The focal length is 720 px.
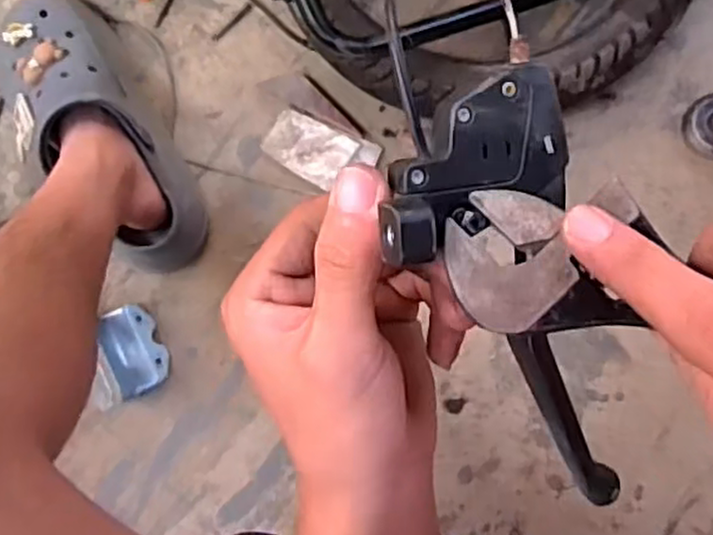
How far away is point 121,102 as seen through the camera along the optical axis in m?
0.609

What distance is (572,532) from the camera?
612 mm

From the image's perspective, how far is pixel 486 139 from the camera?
0.716 feet

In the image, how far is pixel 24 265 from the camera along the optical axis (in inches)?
17.15

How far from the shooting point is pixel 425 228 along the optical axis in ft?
0.639

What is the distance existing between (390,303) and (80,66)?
0.453 meters

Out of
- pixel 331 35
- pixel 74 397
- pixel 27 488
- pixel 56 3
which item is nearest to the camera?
pixel 27 488

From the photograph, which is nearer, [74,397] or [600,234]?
[600,234]

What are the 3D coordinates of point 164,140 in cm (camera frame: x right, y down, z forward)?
(-17.3, -11.6, 63.9)

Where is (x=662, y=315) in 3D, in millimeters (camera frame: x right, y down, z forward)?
(76, 11, 179)

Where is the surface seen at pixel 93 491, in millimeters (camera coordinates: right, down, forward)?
(-234, 197, 652)

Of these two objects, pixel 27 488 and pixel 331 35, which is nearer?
pixel 27 488

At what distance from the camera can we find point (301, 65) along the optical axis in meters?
0.646

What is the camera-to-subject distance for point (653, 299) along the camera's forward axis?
180 mm

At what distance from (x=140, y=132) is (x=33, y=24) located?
13.3 centimetres

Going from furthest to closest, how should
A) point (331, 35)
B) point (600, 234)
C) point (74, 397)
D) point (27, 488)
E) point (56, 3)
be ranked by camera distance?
point (56, 3), point (331, 35), point (74, 397), point (27, 488), point (600, 234)

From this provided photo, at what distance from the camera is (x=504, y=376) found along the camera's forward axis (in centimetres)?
62.1

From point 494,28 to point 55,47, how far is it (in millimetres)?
378

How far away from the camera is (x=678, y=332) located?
0.578 feet

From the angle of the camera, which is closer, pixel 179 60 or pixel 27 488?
pixel 27 488

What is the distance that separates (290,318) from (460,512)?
443 mm

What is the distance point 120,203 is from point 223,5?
218 millimetres
